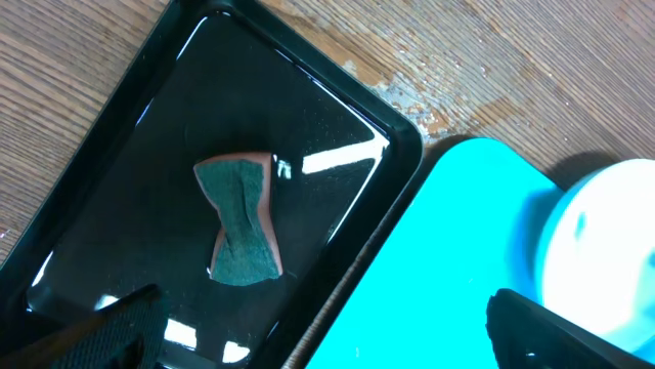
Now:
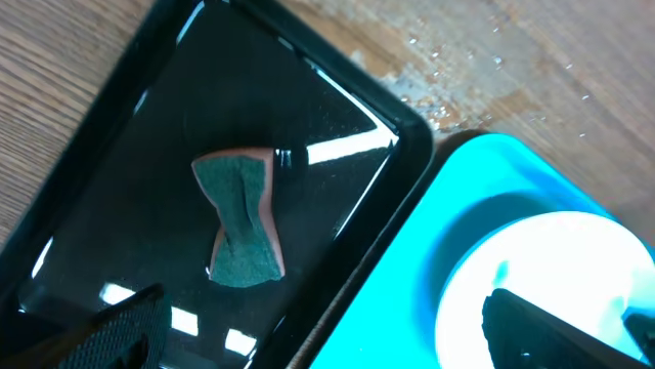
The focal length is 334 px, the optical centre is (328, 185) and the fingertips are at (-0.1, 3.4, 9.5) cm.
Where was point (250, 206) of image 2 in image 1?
[250, 207]
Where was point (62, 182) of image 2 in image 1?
[71, 186]
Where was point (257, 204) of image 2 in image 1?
[256, 205]
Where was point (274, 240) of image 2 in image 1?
[272, 240]
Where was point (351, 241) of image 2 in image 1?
[345, 242]
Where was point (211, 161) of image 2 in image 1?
[212, 164]
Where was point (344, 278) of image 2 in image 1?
[339, 276]
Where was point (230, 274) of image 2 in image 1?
[230, 273]
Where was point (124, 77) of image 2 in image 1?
[130, 87]
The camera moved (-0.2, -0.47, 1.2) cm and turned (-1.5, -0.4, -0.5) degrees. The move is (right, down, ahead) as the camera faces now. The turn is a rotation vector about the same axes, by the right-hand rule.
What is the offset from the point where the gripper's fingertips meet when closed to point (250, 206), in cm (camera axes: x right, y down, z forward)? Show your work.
Match in image 1: (250, 207)
Lens distortion: small
Without the rotation = (250, 207) rotated by (1.5, 0.4, 0.5) degrees = (252, 198)
Disparity in y = 198 - 206 = -8 px, too small to triangulate
Depth ≈ 21.6 cm
Right of the camera = (x - centre x) · depth / focal length = (250 - 328) · 21.6 / 334 = -5.0 cm
Down from the camera = (y - centre y) · depth / focal length = (206 - 185) · 21.6 / 334 = 1.4 cm
From the fingertips = (right, down, depth) - fingertips = (-5.0, 1.4, 21.6) - (-0.1, 3.4, 9.5) = (-4.9, -2.0, 12.1) cm
Is that point where the fingertips would close? no
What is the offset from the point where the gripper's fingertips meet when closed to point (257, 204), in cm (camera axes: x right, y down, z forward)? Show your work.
Match in image 1: (256, 205)
Lens distortion: small
Without the rotation = (256, 205) rotated by (1.5, 0.4, 0.5) degrees = (258, 196)
Disparity in y = 196 - 204 = -8 px, too small to triangulate
Depth ≈ 21.8 cm
Right of the camera = (x - centre x) · depth / focal length = (257 - 328) · 21.8 / 334 = -4.6 cm
Down from the camera = (y - centre y) · depth / focal length = (204 - 185) · 21.8 / 334 = 1.2 cm
From the fingertips = (right, down, depth) - fingertips = (-4.6, 1.2, 21.8) - (-0.1, 3.4, 9.5) = (-4.5, -2.2, 12.3) cm
Is that point where the fingertips would close? no
